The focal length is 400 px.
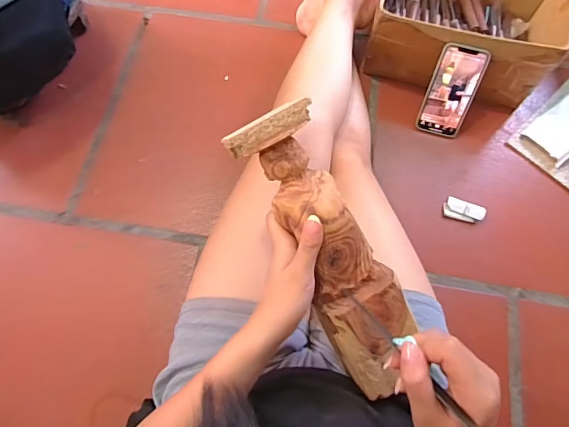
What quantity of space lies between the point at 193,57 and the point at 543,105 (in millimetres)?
714

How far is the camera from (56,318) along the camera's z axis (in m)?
0.654

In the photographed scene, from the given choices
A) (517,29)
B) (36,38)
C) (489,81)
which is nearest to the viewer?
(36,38)

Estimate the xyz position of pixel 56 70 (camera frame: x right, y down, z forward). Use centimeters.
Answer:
(-40.9, -25.5, 71.9)

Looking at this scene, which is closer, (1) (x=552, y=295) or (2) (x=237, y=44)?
(1) (x=552, y=295)

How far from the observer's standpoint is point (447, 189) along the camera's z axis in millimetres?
733

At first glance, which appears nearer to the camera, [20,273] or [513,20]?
[20,273]

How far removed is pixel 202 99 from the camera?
2.608ft

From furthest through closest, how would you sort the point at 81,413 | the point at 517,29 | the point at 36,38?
the point at 517,29 → the point at 36,38 → the point at 81,413

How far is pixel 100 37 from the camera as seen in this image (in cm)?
88.1

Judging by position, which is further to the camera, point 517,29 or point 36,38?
point 517,29

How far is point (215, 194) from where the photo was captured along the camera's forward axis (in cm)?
74.4

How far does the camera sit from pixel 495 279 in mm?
706

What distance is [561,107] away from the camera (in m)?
0.798

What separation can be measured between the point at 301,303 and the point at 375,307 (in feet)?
0.255

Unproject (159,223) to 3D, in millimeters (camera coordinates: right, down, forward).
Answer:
(-224, 18, 718)

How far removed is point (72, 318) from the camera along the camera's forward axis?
0.654 m

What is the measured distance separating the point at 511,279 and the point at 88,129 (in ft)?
2.895

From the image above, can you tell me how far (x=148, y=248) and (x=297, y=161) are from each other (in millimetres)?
417

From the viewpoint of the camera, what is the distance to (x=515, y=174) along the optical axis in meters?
0.742

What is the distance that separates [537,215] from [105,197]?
763mm

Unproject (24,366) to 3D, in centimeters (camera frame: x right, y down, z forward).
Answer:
(-40.3, 23.8, 62.3)

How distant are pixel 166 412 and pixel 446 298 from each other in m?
0.479
